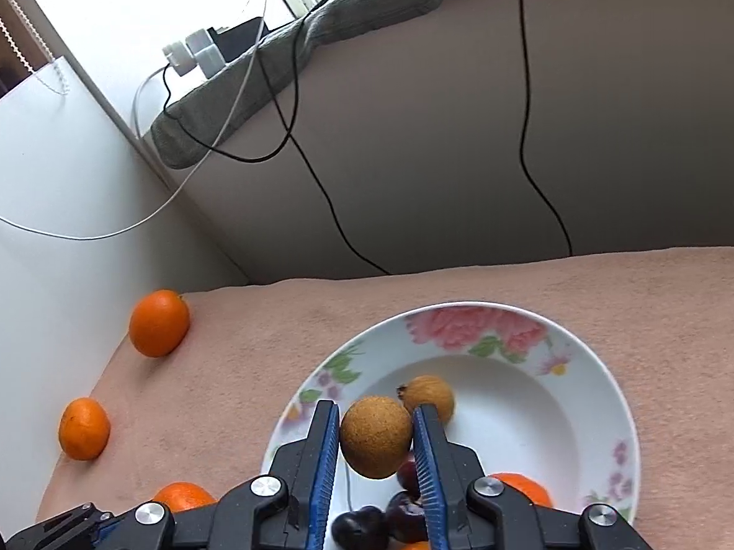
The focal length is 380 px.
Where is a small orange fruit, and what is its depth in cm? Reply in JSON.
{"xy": [159, 319], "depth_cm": 35.0}
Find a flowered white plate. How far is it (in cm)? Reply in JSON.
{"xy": [542, 411], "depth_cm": 15.9}
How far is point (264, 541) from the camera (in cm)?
6.6
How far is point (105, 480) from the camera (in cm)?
29.3
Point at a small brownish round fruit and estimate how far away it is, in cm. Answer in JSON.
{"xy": [376, 428], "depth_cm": 11.2}
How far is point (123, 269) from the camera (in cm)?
44.8
